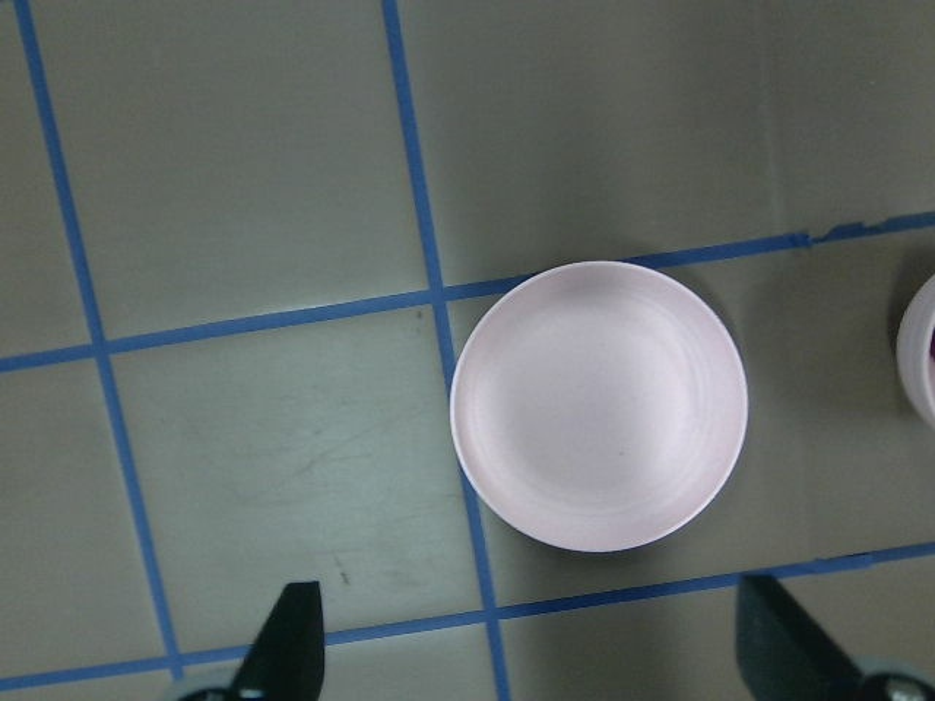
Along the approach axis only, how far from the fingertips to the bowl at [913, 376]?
About 31 centimetres
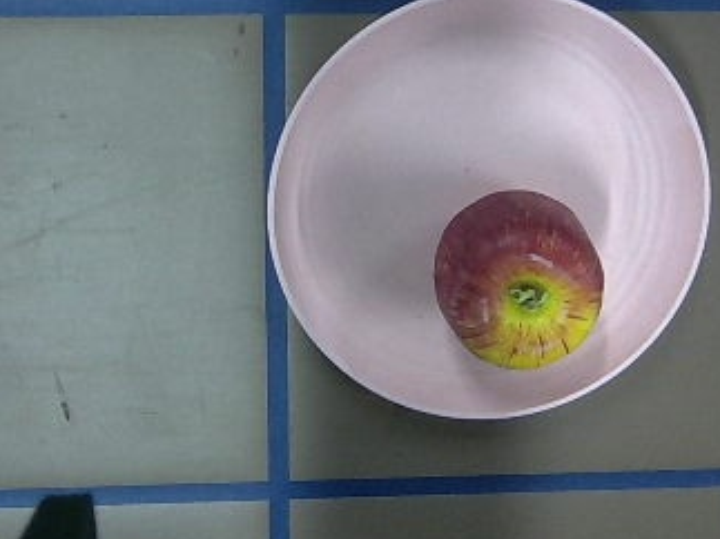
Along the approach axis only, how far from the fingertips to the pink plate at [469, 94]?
About 32 centimetres
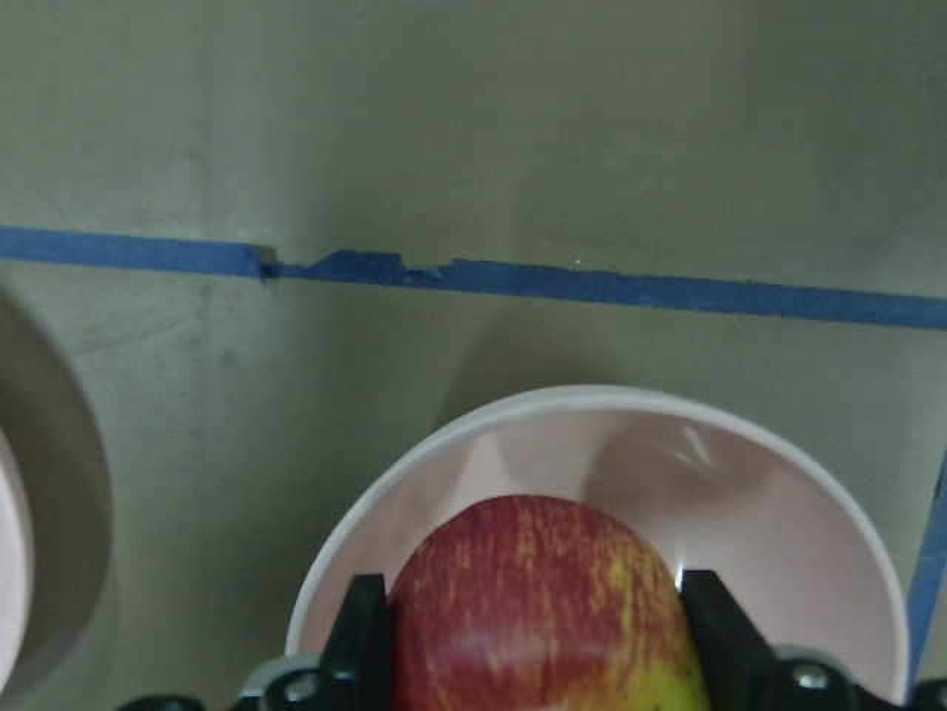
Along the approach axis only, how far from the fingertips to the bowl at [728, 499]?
About 5 centimetres
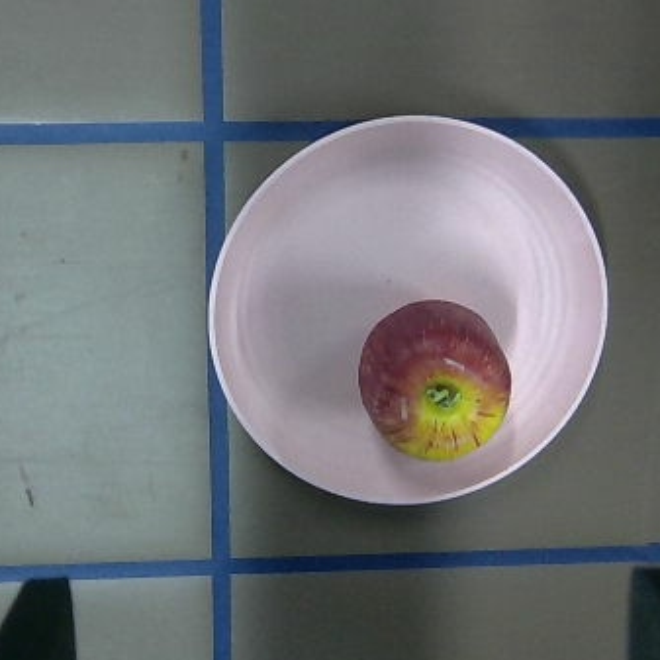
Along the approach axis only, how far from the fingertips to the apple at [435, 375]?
About 25 centimetres
